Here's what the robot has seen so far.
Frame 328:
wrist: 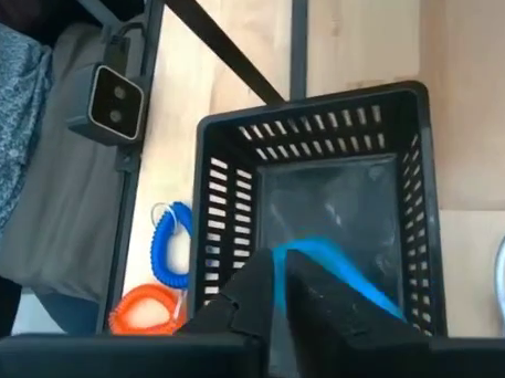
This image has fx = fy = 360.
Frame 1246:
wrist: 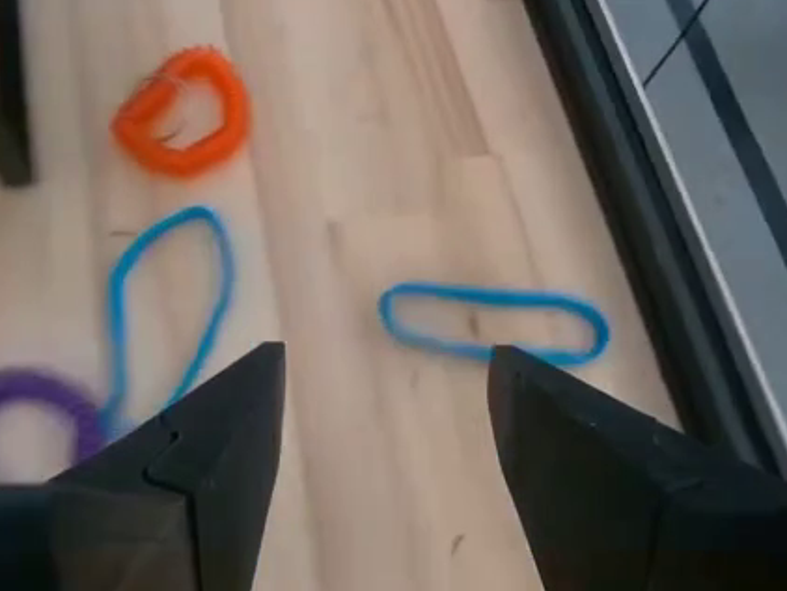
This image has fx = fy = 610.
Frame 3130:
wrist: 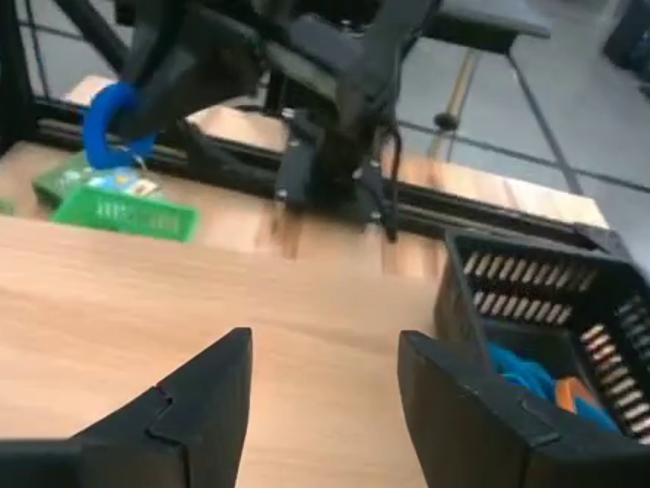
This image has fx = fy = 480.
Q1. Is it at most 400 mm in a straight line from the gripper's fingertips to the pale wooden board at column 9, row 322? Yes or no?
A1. Yes

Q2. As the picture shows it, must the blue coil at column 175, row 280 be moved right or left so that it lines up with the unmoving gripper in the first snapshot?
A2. Right

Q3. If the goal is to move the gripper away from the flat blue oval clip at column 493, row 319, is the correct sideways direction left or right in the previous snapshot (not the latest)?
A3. Left

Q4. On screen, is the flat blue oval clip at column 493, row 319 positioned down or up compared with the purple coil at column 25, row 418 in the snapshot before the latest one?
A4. Up

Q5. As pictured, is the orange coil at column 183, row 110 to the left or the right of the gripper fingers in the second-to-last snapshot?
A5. Left

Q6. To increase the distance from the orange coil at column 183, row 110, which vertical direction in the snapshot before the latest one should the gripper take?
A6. Down

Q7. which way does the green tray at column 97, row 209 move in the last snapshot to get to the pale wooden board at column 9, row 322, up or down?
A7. Down

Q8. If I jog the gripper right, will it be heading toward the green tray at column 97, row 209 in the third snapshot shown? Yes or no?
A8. No

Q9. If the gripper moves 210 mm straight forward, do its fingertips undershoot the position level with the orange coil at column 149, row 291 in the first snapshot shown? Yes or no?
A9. No

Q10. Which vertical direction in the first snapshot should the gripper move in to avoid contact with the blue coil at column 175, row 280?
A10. Up

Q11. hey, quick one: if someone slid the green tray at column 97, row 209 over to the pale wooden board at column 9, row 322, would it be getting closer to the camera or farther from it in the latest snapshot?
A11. Closer

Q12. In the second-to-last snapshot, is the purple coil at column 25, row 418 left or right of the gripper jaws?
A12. Left

